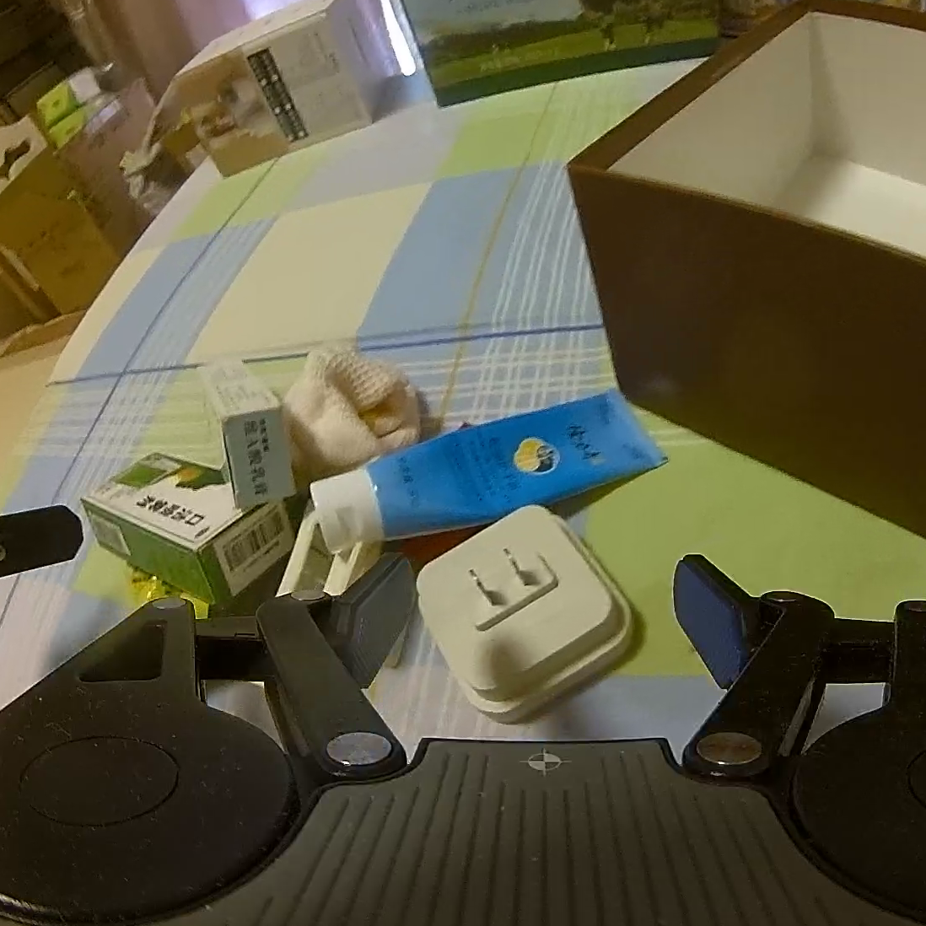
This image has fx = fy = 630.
Is the blue tube a place that the brown open box at 923,372 reaches by moving closer to the camera or farther from the camera? -> farther
Hey, can you tell me if the white plug adapter is narrower than 8cm? (Y/N) -> Y
Which is it in the photo: is the white plug adapter to the left or to the right of the brown open box at 923,372? -> left
Relative to the brown open box at 923,372, tell me if the blue tube is right or left in the image. -> left
quick one: in the image, would the brown open box at 923,372 go down or up to get to the white plug adapter? -> down
